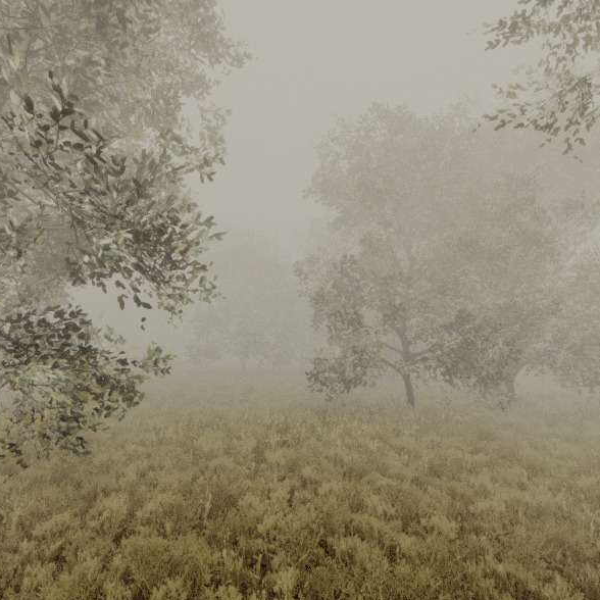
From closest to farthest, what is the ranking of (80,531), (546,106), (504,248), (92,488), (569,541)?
1. (546,106)
2. (569,541)
3. (80,531)
4. (92,488)
5. (504,248)

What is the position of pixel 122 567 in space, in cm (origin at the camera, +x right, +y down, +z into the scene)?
(-223, 337, 416)

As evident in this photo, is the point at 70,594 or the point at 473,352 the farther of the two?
the point at 473,352

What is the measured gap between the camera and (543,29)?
16.4 feet

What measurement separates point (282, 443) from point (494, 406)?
12156 millimetres

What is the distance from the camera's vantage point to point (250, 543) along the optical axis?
480 centimetres

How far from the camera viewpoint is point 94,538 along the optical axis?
5.31 metres

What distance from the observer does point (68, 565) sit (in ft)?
14.0

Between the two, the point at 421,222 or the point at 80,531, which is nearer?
the point at 80,531

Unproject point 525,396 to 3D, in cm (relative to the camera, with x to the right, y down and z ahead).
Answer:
(1328, 569, 1954)

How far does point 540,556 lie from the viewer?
167 inches

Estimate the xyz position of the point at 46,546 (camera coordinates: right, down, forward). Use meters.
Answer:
(-3.75, 3.64, 4.86)

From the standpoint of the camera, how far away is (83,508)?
19.5 ft

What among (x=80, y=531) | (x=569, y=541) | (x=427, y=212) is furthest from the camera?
(x=427, y=212)

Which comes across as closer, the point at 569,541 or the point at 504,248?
the point at 569,541

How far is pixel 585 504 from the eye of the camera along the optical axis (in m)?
6.36

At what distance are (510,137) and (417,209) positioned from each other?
6618mm

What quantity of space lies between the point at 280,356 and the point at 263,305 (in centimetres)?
627

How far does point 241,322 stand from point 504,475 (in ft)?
100.0

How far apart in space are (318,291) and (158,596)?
39.0 ft

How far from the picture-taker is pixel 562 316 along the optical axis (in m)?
16.4

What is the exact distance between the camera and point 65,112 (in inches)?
123
